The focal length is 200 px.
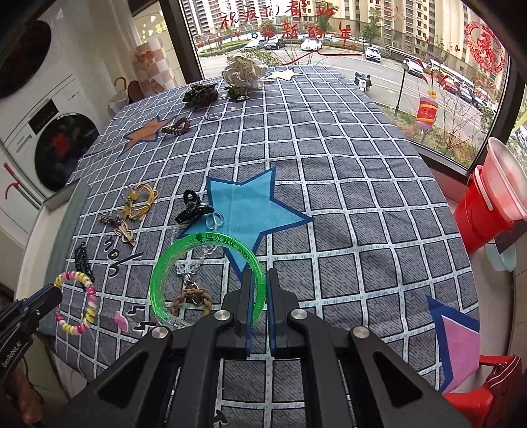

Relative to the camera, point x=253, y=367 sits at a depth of 130 mm.
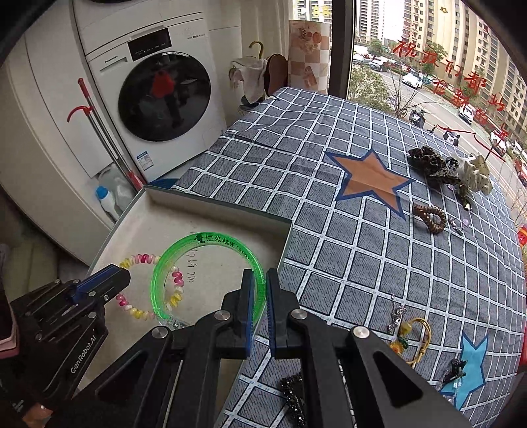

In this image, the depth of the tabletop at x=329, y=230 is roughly 228 mm.
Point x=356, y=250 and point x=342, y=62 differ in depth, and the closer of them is point x=356, y=250.
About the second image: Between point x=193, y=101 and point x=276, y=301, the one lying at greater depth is point x=193, y=101.
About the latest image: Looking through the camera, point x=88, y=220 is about 663 mm away.
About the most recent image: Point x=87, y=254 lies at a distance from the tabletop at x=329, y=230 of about 1088 mm.
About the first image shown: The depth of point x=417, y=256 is 152 mm.
